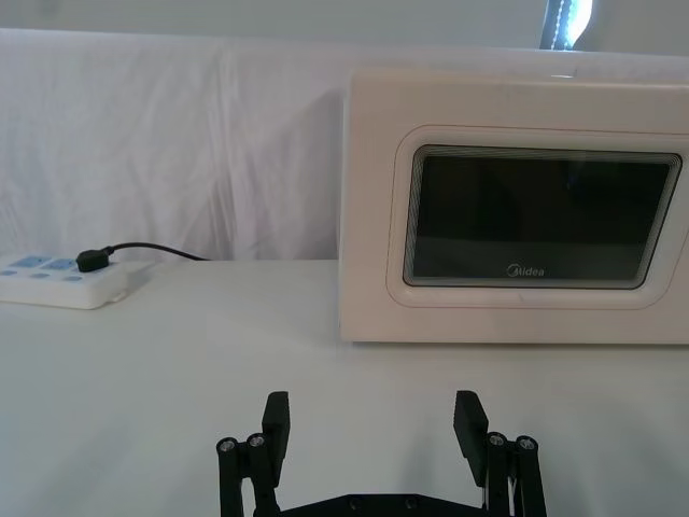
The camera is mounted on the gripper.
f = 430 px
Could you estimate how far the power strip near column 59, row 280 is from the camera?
about 47.0 centimeters
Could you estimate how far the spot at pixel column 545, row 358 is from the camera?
about 40.3 centimeters
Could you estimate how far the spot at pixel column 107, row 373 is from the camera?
about 36.9 centimeters
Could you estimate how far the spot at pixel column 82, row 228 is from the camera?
about 65.4 centimeters
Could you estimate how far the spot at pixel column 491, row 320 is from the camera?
about 39.8 centimeters
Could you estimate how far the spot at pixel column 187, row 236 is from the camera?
about 67.2 centimeters
